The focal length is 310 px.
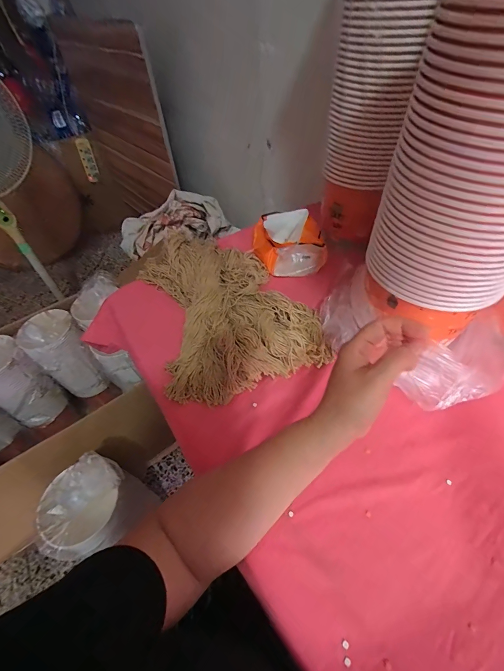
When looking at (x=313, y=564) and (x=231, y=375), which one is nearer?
(x=313, y=564)

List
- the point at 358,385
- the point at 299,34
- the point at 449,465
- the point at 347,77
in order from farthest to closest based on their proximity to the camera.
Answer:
1. the point at 299,34
2. the point at 347,77
3. the point at 449,465
4. the point at 358,385

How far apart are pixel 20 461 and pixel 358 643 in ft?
2.553

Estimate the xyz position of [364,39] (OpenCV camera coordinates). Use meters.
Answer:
(0.149, -0.393, 0.409)

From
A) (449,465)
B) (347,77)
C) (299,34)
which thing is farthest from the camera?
(299,34)

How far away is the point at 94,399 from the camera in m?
1.192

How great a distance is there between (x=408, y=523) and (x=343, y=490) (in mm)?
72

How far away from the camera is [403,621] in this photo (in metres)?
0.284

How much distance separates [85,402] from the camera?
46.45 inches

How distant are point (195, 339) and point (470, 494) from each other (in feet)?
1.268

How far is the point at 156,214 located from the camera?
47.97 inches

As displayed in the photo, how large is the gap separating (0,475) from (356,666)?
31.79 inches

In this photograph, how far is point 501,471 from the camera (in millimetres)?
357

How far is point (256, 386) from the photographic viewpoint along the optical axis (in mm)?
441

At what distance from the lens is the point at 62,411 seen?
114.6 cm

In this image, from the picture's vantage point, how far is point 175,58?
1044mm

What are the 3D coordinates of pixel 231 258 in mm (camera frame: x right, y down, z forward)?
(-38, -141, 566)

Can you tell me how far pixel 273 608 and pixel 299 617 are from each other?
0.083 ft

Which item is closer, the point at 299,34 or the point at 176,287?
the point at 176,287

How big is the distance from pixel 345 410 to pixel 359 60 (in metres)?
0.476

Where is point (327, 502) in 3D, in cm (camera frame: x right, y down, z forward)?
(8.6, 19.0, 35.1)

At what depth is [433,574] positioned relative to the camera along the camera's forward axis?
0.997ft

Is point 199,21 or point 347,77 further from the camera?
point 199,21
